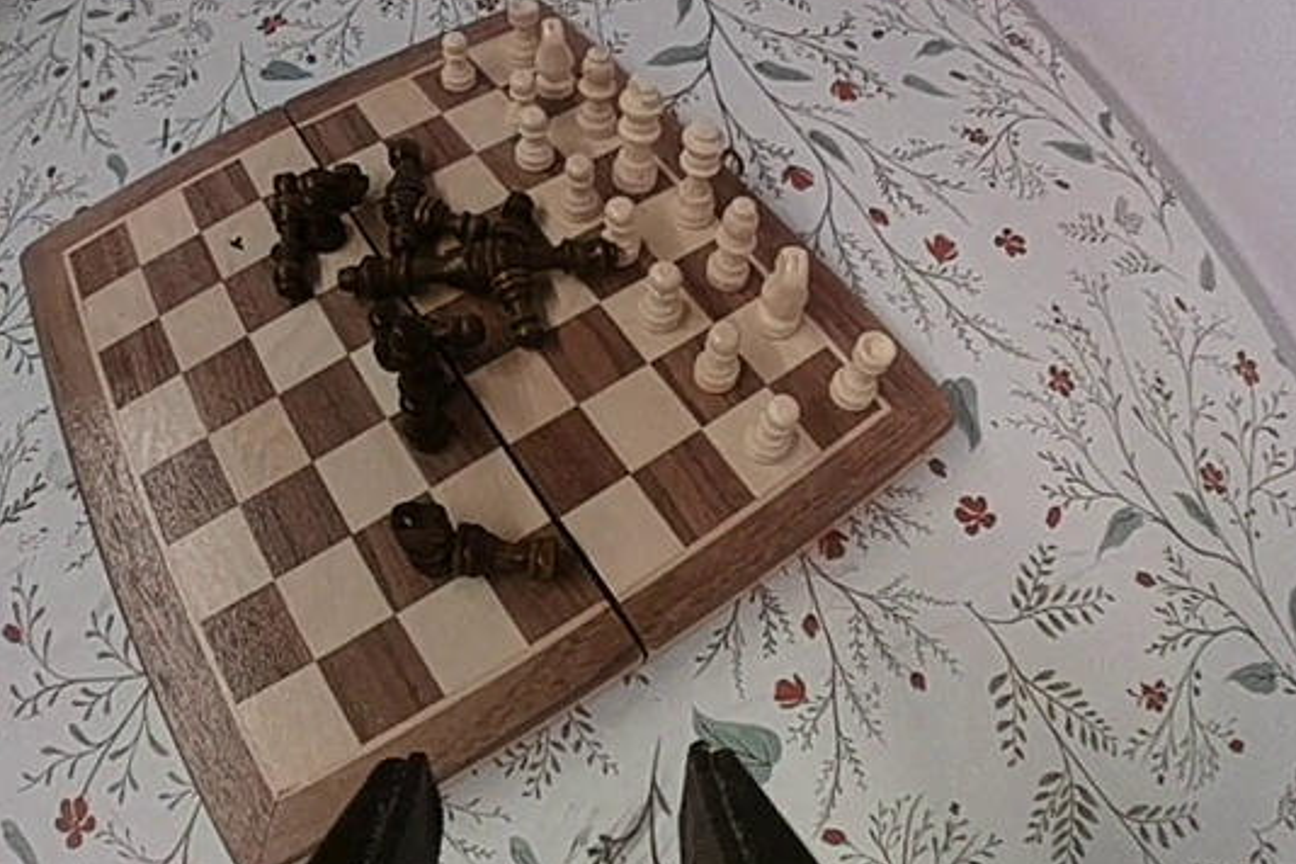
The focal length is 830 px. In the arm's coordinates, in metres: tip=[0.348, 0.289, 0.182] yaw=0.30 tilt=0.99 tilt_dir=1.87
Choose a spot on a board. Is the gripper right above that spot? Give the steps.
Board: pixel (241, 457)
Going straight down, the gripper lands at: (557, 809)
Offset right in the picture ≈ -0.107 m
Offset up in the picture ≈ 0.115 m
Picture right, in the arm's axes = (cos(yaw), sin(yaw)) = (cos(0.30), sin(0.30)) = (0.955, 0.296)
Picture up, in the arm's axes = (-sin(yaw), cos(yaw)) = (-0.296, 0.955)
Move = offset right × picture right + offset up × picture up = -0.107 × (0.955, 0.296) + 0.115 × (-0.296, 0.955) = (-0.136, 0.078) m
New position = tip + move = (0.348, 0.289) + (-0.136, 0.078) = (0.212, 0.367) m
Distance to move = √((-0.136)² + 0.078²) = 0.157 m
Lined up (within 0.02 m)? 0.157 ≥ 0.02, so no
